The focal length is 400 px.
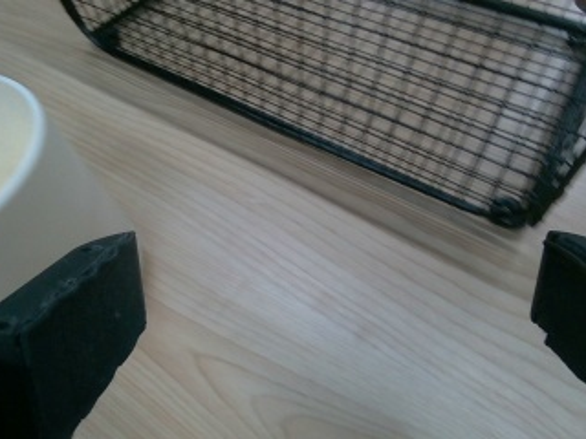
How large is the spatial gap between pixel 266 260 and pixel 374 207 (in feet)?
0.208

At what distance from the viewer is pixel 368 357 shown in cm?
16.8

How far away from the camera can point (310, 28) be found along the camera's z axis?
11.73 inches

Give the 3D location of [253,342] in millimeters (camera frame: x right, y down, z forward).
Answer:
(-17, 54, 174)

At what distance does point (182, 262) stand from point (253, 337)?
0.053 meters

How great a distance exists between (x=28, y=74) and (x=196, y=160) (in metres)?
0.158

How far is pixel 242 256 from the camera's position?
19.8cm

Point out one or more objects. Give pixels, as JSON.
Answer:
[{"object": "basket", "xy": [392, 94]}]

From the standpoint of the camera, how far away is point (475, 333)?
171mm

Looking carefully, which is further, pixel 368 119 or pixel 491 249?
pixel 368 119

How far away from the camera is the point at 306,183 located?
22.1 centimetres

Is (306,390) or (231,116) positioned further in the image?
(231,116)

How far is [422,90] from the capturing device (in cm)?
25.6

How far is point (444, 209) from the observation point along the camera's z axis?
0.207 metres

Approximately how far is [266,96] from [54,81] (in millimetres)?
151

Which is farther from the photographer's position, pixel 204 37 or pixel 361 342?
pixel 204 37

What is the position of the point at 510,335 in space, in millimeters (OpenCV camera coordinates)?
(95, 51, 170)

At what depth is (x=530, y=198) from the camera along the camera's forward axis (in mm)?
198
